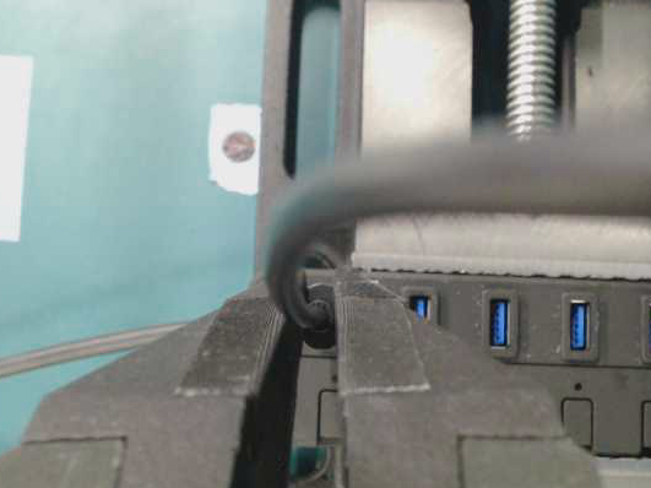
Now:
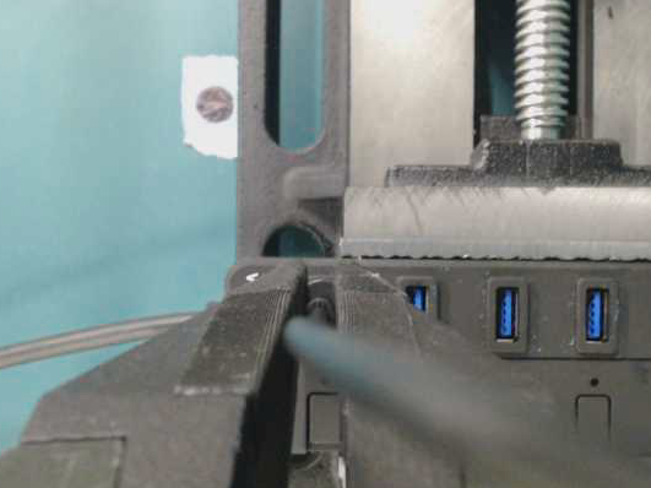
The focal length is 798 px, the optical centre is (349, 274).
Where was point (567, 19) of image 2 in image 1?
[552, 73]
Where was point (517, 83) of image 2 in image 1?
[510, 125]
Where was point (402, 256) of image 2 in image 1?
[407, 270]
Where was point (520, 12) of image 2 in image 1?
[511, 67]
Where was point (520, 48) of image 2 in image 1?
[511, 96]
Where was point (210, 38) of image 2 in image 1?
[237, 89]
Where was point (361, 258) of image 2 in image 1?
[370, 271]
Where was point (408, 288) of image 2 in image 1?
[412, 298]
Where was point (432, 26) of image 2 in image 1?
[434, 78]
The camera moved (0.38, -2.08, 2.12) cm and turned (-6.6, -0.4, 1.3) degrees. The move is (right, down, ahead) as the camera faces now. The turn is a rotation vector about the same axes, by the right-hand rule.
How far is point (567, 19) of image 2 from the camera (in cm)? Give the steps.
Same point in image 1: (552, 73)
Lens distortion: small
Without the rotation = (552, 73) rotated by (6.6, 0.4, -1.3) degrees = (560, -33)
Disparity in y = -33 − 19 = -52 px
Pixels from centre = -33 − 274 = -307 px
Depth = (focal length × move down − pixels from centre × move ahead) / disparity = (798 × (-2.08) − (-307) × 2.12) / (-52) = (-1659.84 − (-650.84)) / (-52) = -1009 / (-52) = 19.4 cm
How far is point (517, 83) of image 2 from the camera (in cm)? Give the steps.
Same point in image 1: (510, 125)
Lens distortion: small
Without the rotation = (510, 125) rotated by (6.6, 0.4, -1.3) degrees = (516, 23)
Disparity in y = 23 − 83 = -60 px
Pixels from centre = 23 − 274 = -251 px
Depth = (focal length × move down − pixels from centre × move ahead) / disparity = (798 × (-2.08) − (-251) × 2.12) / (-60) = (-1659.84 − (-532.12)) / (-60) = -1127.72 / (-60) = 18.8 cm
